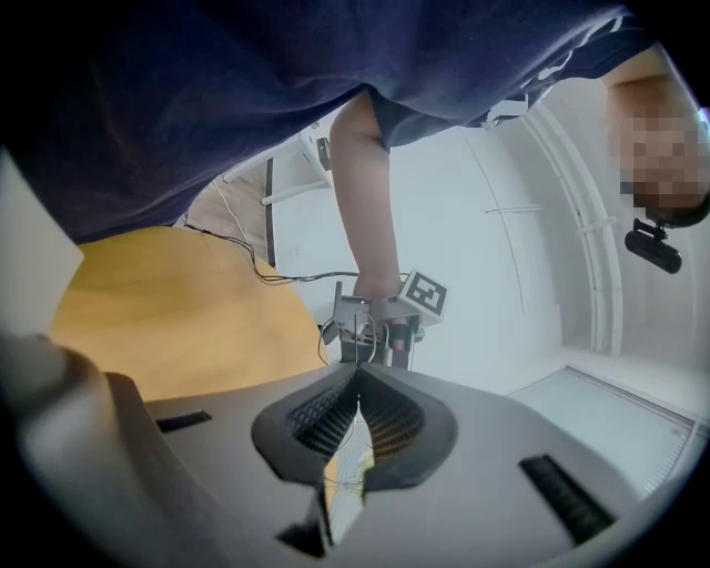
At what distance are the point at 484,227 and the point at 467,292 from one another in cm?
54.9

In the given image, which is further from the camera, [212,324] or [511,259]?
[511,259]

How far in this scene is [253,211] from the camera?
4.488 feet

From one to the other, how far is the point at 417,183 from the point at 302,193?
111.1 centimetres

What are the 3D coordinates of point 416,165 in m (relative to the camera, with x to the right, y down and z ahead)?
(0.524, -1.032, 1.258)

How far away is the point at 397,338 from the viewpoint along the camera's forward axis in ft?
0.653

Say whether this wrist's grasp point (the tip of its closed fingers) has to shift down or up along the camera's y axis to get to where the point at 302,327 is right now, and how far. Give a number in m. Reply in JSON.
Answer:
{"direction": "down", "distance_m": 0.113}

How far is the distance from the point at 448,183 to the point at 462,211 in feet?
0.897

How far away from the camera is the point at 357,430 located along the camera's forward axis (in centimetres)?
90.5

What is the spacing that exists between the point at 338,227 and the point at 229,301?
1.246 m

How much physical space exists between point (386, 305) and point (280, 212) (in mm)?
1768

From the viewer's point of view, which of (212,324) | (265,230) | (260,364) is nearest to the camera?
(212,324)

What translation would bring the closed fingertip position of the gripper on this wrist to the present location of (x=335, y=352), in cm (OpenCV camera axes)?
(-17.5, 53.4, 124.8)

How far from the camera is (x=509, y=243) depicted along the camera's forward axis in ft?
3.537

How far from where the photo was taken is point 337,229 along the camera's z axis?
144.1 cm

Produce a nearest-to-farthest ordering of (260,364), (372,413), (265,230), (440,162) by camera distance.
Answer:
(372,413)
(260,364)
(440,162)
(265,230)

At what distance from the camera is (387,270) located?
0.849 ft

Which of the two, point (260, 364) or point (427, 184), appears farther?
point (427, 184)

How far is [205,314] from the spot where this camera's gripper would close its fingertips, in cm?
32.0

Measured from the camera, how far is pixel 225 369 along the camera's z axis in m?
0.263

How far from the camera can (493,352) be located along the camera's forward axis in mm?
1050

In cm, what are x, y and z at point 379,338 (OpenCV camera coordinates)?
(3.2, 7.7, 22.4)

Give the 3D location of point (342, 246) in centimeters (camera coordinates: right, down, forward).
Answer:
(-12.7, -31.0, 141.7)

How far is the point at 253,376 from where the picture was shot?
0.325 m

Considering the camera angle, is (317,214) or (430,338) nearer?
(430,338)

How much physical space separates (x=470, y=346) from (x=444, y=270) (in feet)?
2.058

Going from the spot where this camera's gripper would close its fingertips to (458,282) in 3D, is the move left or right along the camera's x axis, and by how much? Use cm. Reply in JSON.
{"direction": "right", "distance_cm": 77.3}
